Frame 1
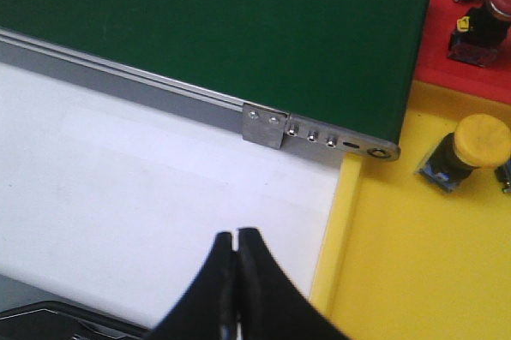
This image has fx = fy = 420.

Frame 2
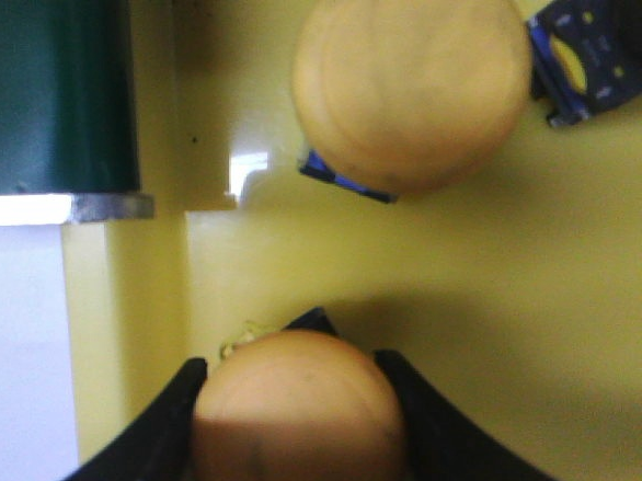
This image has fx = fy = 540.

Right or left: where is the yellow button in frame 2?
right

